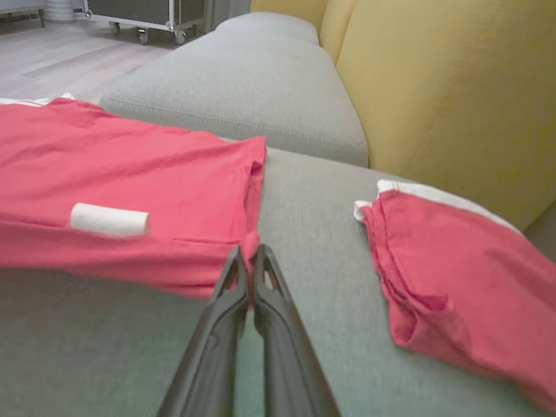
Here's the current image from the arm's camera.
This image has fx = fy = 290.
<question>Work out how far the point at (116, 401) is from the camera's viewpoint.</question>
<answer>approximately 120 millimeters</answer>
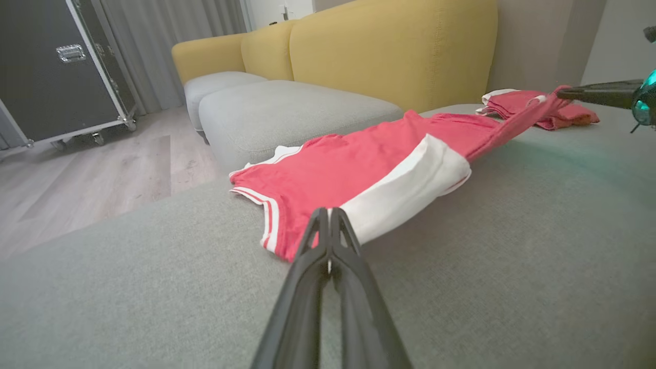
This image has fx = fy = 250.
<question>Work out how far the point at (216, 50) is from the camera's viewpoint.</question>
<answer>approximately 2298 millimeters</answer>
